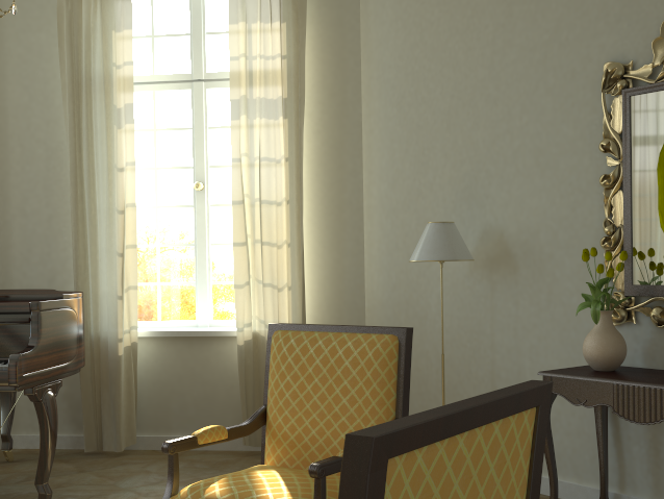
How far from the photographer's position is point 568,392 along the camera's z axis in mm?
4379

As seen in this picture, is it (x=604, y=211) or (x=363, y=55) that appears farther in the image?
(x=363, y=55)

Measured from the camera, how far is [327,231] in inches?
255

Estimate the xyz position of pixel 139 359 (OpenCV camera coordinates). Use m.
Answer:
(-1.39, 0.80, 6.67)

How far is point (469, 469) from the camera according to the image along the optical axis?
1.55 metres

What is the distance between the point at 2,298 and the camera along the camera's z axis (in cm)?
504

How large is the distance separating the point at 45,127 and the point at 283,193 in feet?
6.15

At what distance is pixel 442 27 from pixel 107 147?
245cm

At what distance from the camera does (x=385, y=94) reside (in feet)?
20.5

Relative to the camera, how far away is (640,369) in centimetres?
453

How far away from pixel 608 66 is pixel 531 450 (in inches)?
135

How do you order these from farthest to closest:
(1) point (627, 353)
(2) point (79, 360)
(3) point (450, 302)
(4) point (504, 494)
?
1. (3) point (450, 302)
2. (2) point (79, 360)
3. (1) point (627, 353)
4. (4) point (504, 494)

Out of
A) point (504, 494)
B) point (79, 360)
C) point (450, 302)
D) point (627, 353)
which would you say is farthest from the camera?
point (450, 302)

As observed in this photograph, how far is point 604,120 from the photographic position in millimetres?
4829

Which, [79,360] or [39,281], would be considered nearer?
[79,360]

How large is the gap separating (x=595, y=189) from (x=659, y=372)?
1051 millimetres

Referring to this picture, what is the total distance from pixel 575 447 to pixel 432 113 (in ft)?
7.39

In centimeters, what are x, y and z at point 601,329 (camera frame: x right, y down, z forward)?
(131, 39, 447)

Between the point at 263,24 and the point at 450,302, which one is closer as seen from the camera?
the point at 450,302

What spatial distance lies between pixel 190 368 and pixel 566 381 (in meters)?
3.09

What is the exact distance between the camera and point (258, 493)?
3026 millimetres

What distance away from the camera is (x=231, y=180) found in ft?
22.7

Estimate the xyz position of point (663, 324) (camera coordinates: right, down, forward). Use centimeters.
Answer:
(164, 37, 455)
